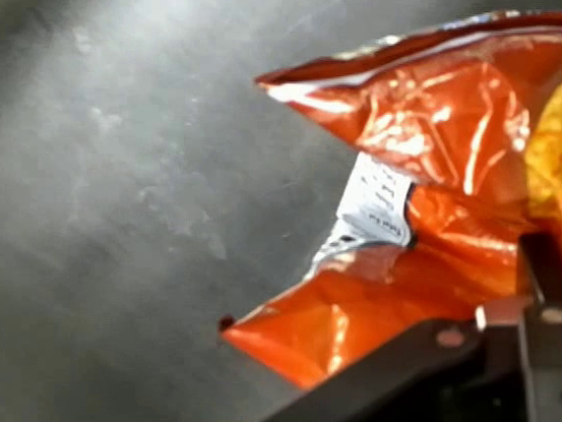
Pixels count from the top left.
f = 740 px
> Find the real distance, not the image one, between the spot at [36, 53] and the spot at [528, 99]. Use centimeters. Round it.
I'd say 17 centimeters.
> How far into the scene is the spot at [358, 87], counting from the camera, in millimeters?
That's 159 millimeters.
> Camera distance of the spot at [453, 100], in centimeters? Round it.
I'd say 15 centimeters.
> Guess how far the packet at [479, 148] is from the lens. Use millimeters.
The depth is 150 millimeters.
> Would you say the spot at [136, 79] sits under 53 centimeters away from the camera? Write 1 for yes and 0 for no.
1
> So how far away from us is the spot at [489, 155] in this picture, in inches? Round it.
The camera is 6 inches from the spot at [489, 155].
